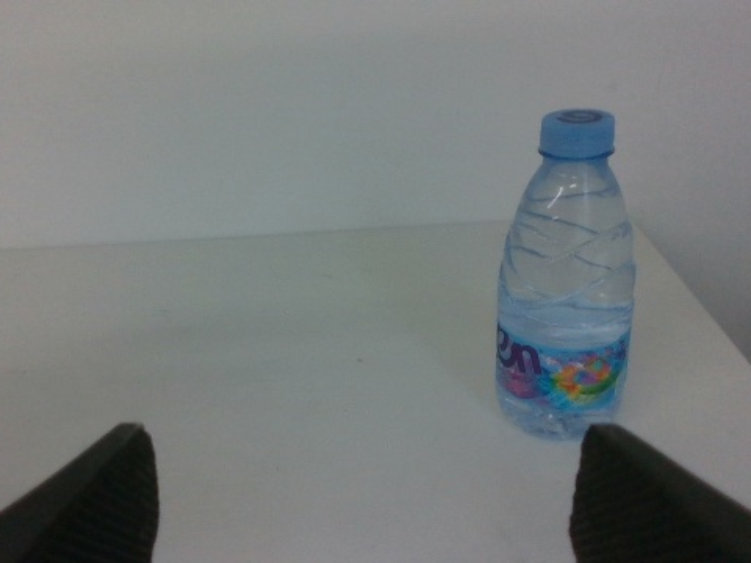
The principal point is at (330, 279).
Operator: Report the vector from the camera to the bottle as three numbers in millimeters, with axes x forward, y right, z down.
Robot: (335, 113, -6)
